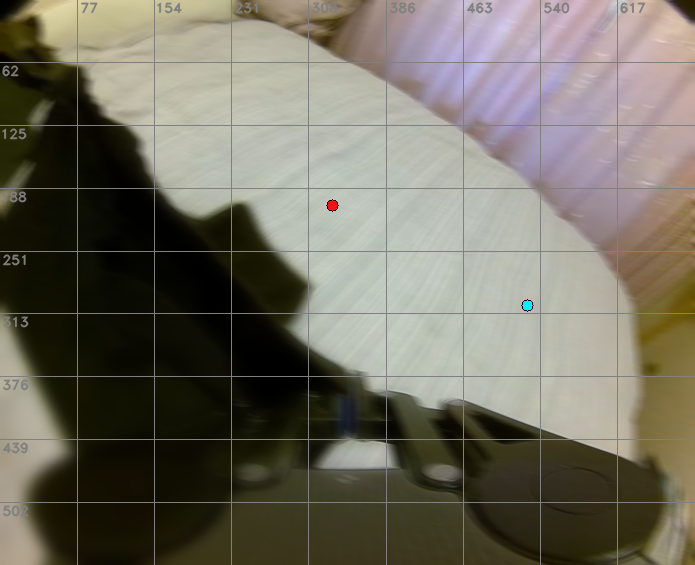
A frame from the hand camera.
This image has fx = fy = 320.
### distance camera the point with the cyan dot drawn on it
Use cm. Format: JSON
{"result_cm": 57.6}

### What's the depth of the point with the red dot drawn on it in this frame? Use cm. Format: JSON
{"result_cm": 54.7}

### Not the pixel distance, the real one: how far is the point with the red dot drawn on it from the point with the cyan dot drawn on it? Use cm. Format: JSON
{"result_cm": 43.5}

